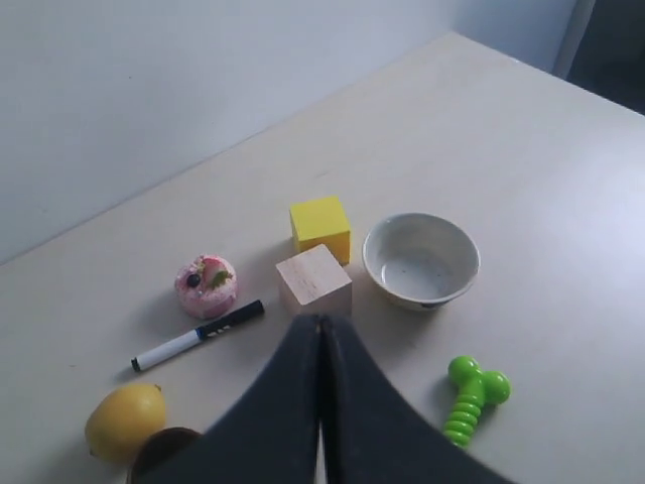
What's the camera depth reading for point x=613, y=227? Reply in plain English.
Looks like 636 millimeters.
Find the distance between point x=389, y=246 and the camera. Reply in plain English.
590 millimeters from the camera.
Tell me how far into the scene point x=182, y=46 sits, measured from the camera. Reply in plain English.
Its depth is about 615 millimeters.
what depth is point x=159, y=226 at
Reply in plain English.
About 658 millimeters.
